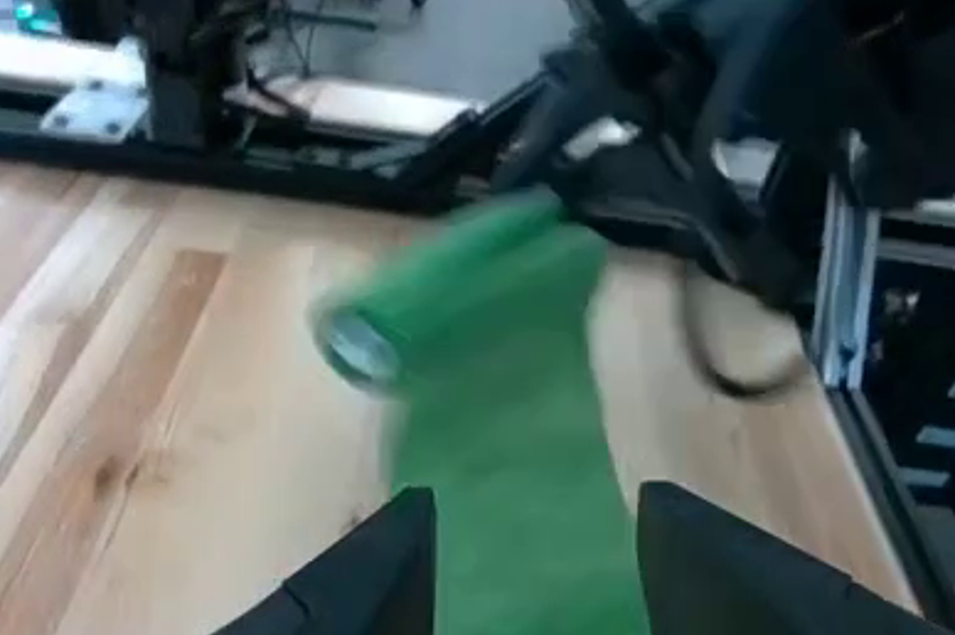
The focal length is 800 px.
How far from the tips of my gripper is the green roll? 0.190 m.
